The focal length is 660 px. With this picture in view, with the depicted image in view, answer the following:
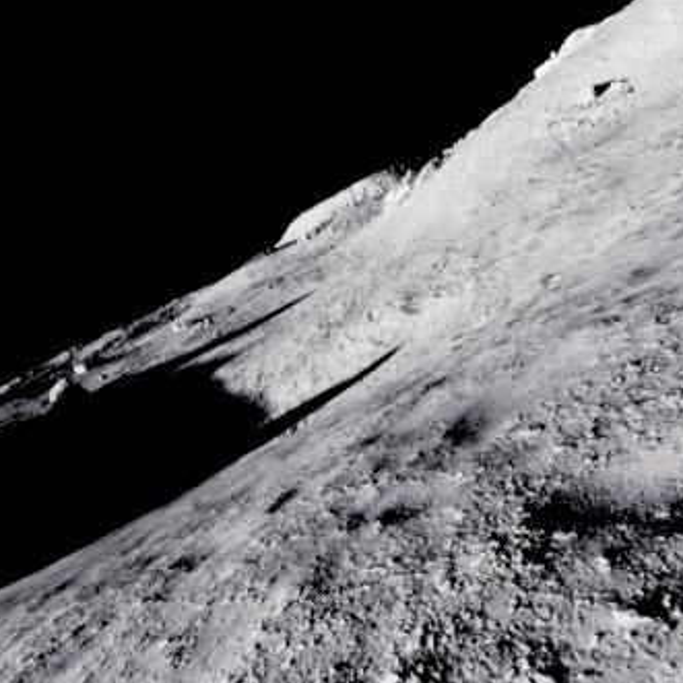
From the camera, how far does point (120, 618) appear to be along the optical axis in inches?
202

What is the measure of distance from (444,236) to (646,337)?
49.7 meters

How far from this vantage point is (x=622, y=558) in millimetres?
2525

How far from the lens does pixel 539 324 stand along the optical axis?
849cm

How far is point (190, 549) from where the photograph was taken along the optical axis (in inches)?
259

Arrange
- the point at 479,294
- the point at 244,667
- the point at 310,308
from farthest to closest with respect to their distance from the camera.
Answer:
the point at 310,308
the point at 479,294
the point at 244,667

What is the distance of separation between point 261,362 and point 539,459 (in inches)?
1936

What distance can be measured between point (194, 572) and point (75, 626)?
140 cm

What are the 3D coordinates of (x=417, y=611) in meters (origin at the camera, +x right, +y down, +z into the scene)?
(0.31, 1.12, 2.89)

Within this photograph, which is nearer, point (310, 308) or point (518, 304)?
point (518, 304)

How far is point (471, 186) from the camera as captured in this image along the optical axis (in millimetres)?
65558

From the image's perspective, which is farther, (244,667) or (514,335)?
(514,335)

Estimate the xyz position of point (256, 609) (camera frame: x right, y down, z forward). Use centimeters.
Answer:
(-49, 149, 382)

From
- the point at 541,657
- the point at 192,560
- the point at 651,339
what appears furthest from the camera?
the point at 192,560

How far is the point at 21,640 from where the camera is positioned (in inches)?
259

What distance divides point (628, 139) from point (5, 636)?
4205 cm

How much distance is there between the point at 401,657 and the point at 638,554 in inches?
37.7

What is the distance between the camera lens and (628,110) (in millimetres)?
49991

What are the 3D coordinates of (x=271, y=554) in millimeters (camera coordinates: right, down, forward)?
(-501, 1456, 4709)

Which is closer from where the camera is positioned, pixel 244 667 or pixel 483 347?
pixel 244 667

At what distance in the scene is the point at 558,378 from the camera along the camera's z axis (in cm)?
536

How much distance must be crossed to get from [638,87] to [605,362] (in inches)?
2185

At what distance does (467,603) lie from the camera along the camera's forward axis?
9.04 ft
